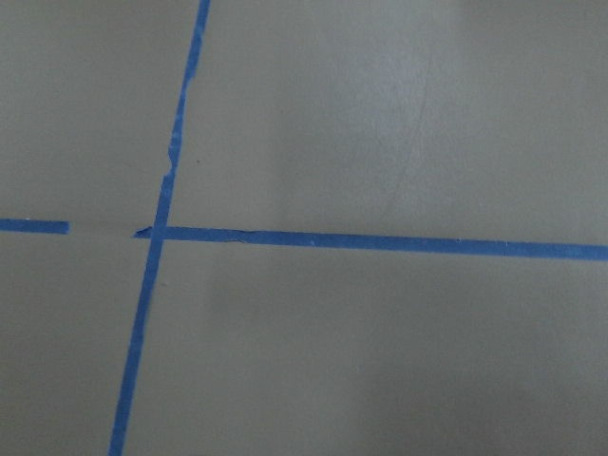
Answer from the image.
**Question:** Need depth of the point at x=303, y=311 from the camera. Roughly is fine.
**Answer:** approximately 29 centimetres

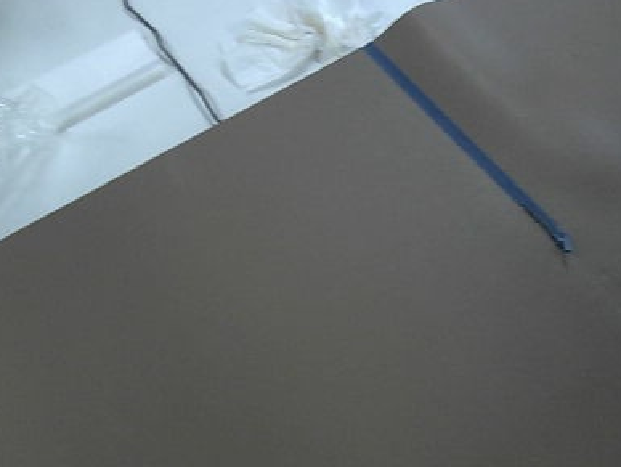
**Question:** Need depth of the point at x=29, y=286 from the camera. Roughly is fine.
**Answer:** approximately 52 centimetres

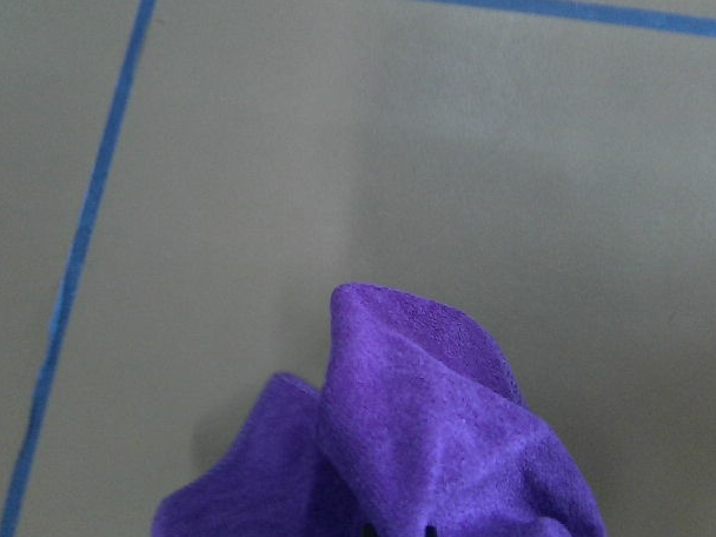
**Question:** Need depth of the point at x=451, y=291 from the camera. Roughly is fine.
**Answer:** approximately 28 centimetres

